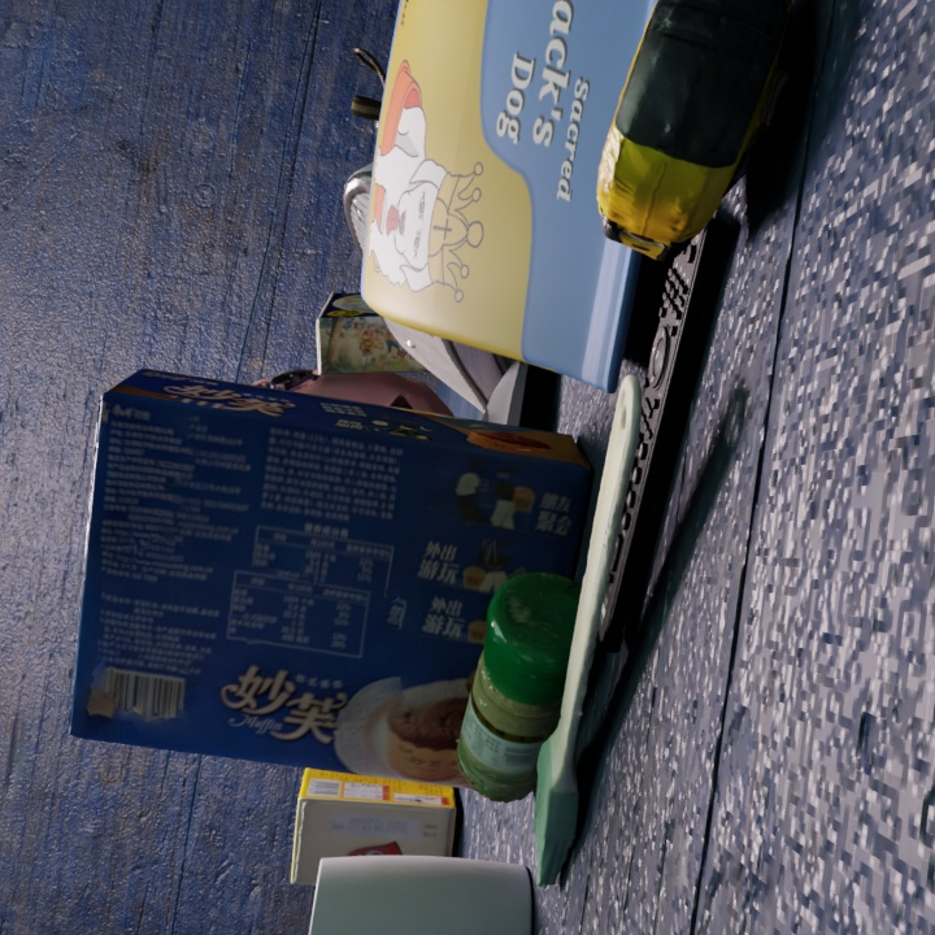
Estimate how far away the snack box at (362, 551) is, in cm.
53.3
